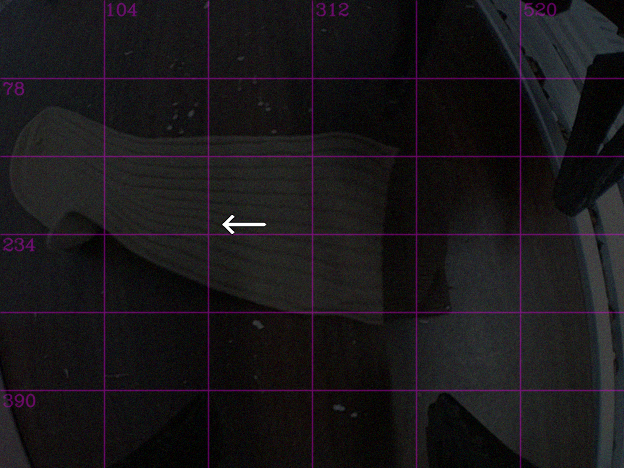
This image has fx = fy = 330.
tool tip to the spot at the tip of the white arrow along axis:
75 millimeters
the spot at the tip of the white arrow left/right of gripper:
left
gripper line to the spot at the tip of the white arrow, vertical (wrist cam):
up by 34 millimeters
